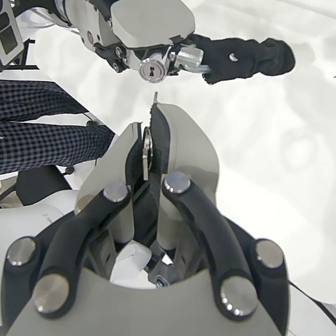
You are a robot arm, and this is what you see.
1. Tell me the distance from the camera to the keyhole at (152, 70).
About 153 mm
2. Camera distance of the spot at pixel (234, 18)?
About 399 mm
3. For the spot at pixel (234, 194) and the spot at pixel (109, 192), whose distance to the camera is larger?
The spot at pixel (234, 194)
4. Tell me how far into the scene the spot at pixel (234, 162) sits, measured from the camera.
About 492 mm
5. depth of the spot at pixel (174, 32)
About 154 mm
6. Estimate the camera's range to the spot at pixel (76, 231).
About 73 mm
